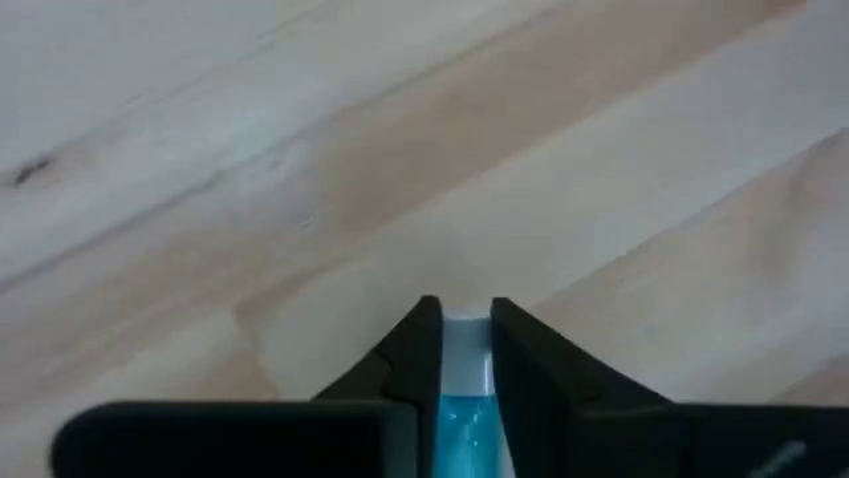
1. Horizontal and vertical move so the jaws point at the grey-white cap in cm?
0.0 cm to the right and 0.5 cm down
